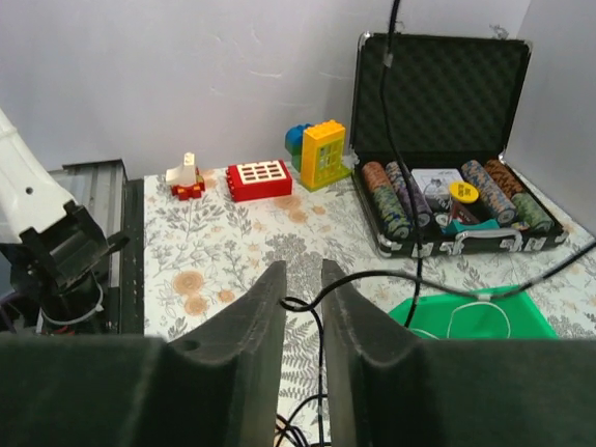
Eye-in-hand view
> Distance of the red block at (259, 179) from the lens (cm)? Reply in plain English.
In camera coordinates, the red block at (259, 179) has a depth of 66.1 centimetres.
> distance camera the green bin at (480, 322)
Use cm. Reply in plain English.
In this image, the depth of the green bin at (480, 322) is roughly 46.8 centimetres.
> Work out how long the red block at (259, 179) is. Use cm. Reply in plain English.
Measured along its longest side, the red block at (259, 179) is about 10.1 centimetres.
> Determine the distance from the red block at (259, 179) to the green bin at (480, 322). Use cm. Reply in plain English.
The estimated distance from the green bin at (480, 322) to the red block at (259, 179) is 38.4 centimetres.
